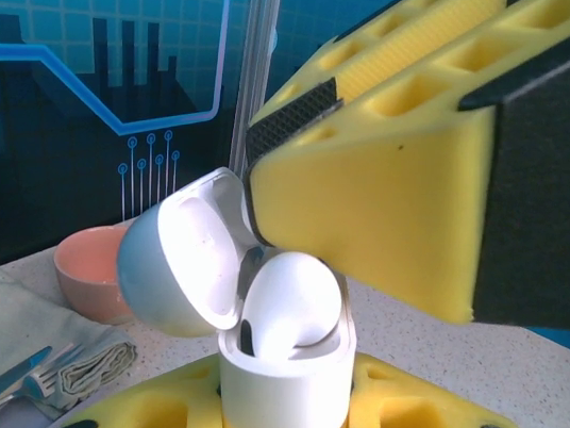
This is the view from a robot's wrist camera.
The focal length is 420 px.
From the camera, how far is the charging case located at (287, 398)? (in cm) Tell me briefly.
Estimated at 5.4 centimetres.
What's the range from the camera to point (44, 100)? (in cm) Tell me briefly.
Around 49.8 centimetres.
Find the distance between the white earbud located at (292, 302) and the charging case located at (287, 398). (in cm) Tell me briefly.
Close to 1.3 centimetres.
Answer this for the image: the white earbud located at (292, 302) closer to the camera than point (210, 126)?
yes
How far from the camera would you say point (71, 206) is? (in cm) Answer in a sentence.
The camera is 58.4 centimetres from point (71, 206).
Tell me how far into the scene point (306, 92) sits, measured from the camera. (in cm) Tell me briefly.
Roughly 8.2 centimetres from the viewpoint.
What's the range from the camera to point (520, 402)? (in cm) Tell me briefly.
46.6 centimetres.
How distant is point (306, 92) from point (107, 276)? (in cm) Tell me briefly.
Around 48.4 centimetres, point to point.
